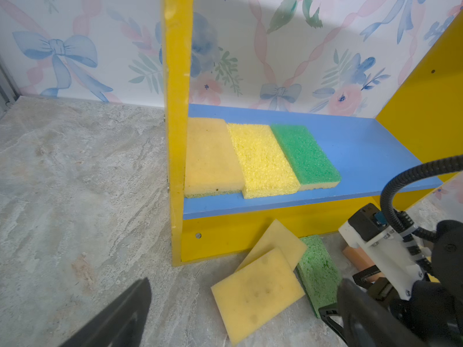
> Gripper fingertips — closer to the pale yellow sponge seen at column 269, row 176 or the yellow block seen at column 277, row 237?
[A] the yellow block
[B] the pale yellow sponge
B
> Horizontal alignment with the light green sponge seen at column 316, row 172 requires moving which way, left or right?
[A] left
[B] right
B
> In this picture, how far from the camera is the light green sponge seen at column 316, row 172?
[A] 27 centimeters
[B] 53 centimeters
A
